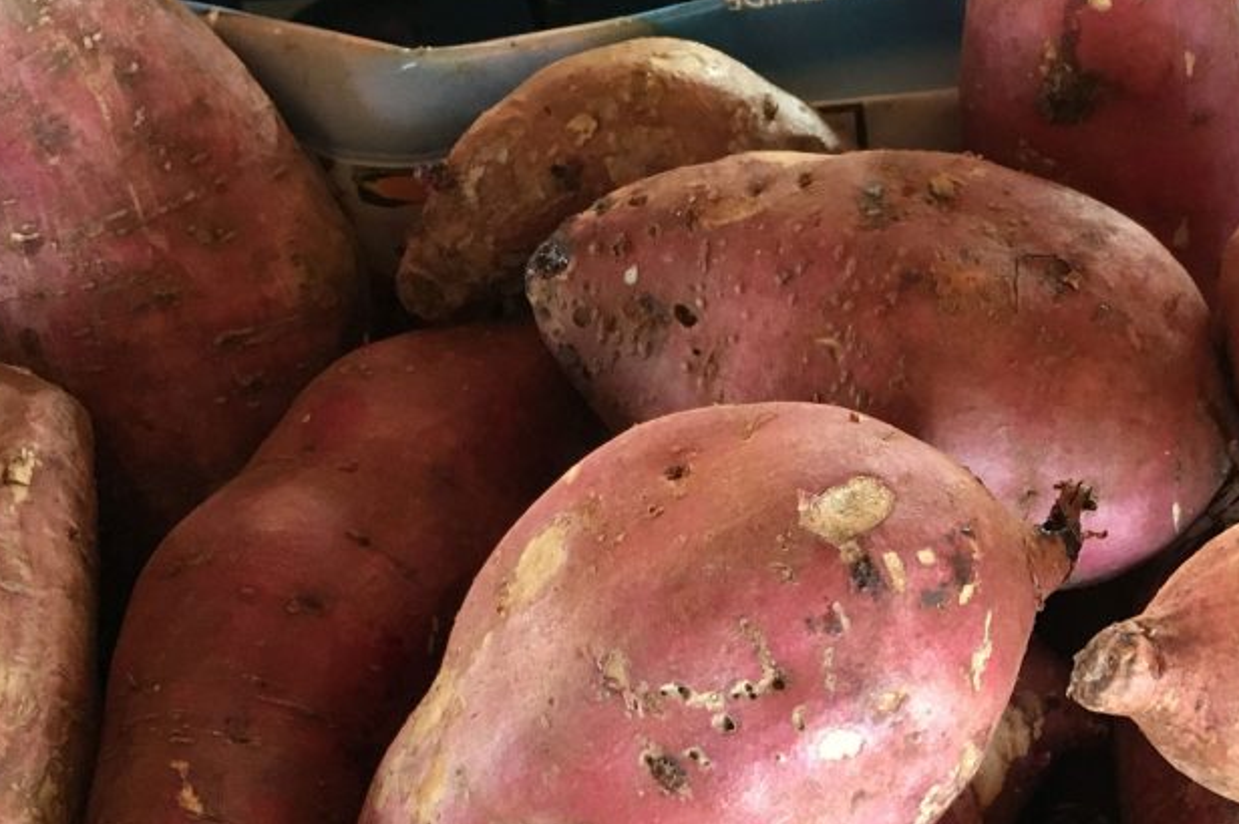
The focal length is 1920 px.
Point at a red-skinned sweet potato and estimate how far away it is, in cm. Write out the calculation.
Pixel: (910, 324)
Endpoints: (548, 242), (1231, 408)
Apparent size = √((1231 − 548)² + (408 − 242)²) = 703 px
Physical size ≈ 15.6 cm
Depth = focal length × physical size / apparent size = 1920 × 15.6 / 703 = 42.6 cm
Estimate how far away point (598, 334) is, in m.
0.447
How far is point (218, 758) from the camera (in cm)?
40.7
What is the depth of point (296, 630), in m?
0.429
